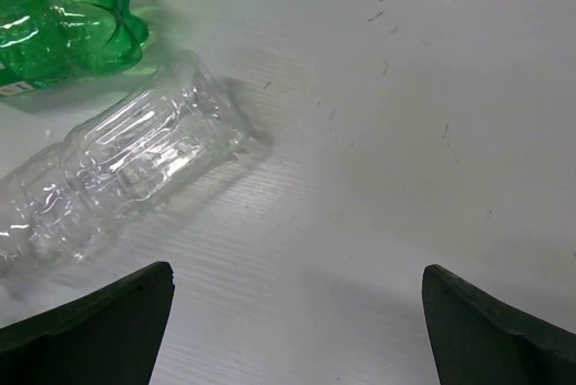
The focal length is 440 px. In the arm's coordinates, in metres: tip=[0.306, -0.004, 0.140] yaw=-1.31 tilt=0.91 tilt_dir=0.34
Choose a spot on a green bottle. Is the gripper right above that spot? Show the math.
Green bottle: at (22, 37)
Where the gripper would land: (326, 255)
Gap right in the image ≈ -0.167 m
Gap up in the image ≈ 0.125 m
Image right, in the arm's axes = (cos(yaw), sin(yaw)) = (cos(-1.31), sin(-1.31)) = (0.258, -0.966)
Image up, in the arm's axes = (-sin(yaw), cos(yaw)) = (0.966, 0.258)
Move = gap right * image right + gap up * image up = -0.167 * (0.258, -0.966) + 0.125 * (0.966, 0.258) = (0.078, 0.194) m
Target = tip + move = (0.306, -0.004) + (0.078, 0.194) = (0.384, 0.190) m
Length of the move = sqrt(0.078^2 + 0.194^2) = 0.209 m
Lined up (within 0.02 m)? 0.209 >= 0.02, so no
